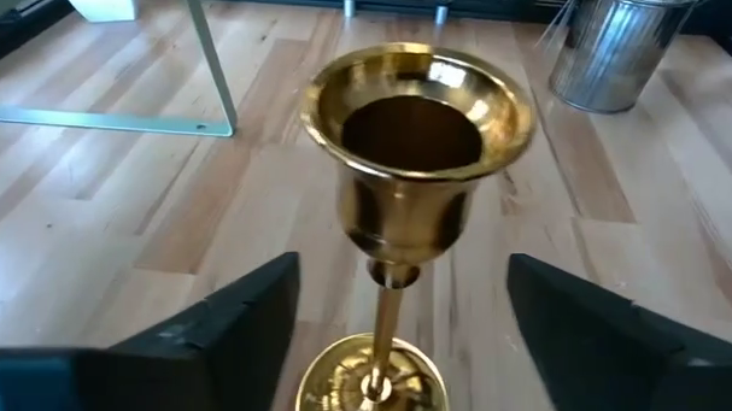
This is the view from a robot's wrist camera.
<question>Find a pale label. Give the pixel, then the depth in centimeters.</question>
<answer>pale label not found</answer>
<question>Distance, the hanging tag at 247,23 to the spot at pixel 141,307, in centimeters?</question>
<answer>not in view</answer>
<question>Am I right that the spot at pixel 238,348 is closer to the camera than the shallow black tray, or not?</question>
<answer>can't see any shallow black tray</answer>
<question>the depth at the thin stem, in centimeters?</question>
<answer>10.4</answer>
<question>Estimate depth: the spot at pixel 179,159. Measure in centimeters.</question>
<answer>28.4</answer>
